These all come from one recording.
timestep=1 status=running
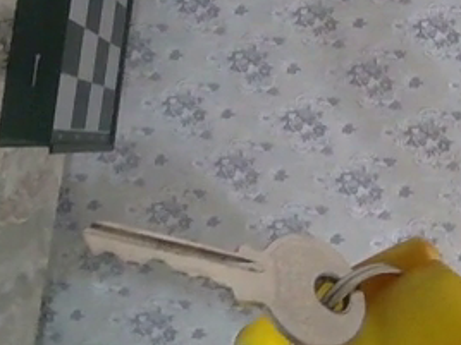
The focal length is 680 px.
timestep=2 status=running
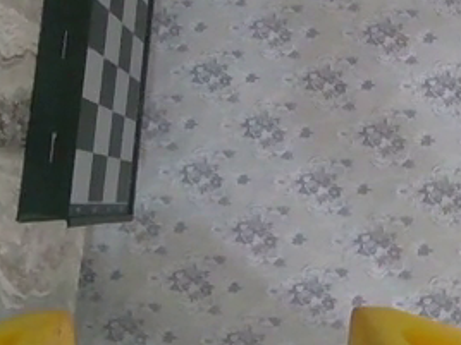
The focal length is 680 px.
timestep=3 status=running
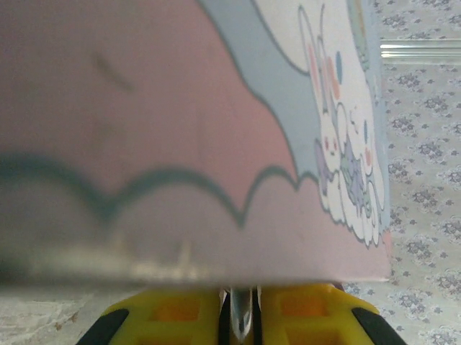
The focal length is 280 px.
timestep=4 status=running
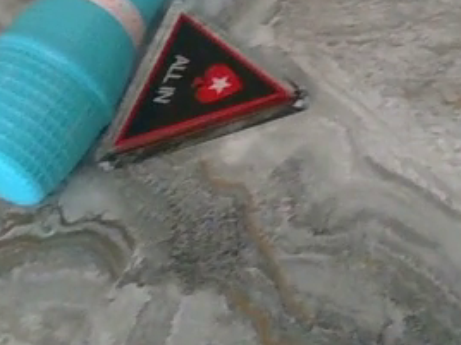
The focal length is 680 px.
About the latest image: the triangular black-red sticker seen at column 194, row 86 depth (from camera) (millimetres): 219
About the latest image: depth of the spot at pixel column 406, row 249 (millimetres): 179
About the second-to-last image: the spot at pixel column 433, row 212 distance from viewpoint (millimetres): 626
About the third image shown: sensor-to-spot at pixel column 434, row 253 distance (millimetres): 609
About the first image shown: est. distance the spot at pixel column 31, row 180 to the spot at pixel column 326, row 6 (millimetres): 368
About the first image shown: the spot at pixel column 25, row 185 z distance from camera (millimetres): 549
